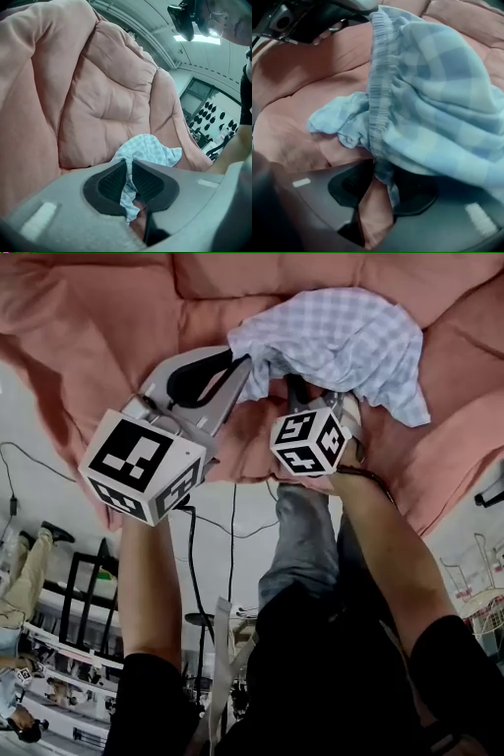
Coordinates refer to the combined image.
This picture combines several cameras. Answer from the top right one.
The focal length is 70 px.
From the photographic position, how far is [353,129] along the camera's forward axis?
108 mm

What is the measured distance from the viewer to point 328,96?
0.13 meters

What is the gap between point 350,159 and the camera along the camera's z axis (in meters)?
0.11

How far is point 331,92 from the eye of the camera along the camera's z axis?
133mm

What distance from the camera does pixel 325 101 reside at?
124 millimetres

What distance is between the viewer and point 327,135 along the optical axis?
11.1cm

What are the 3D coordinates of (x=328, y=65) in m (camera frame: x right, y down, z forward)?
(-0.110, -0.128, 0.117)

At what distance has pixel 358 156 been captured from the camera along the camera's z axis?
0.399ft

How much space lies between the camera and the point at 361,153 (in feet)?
0.41
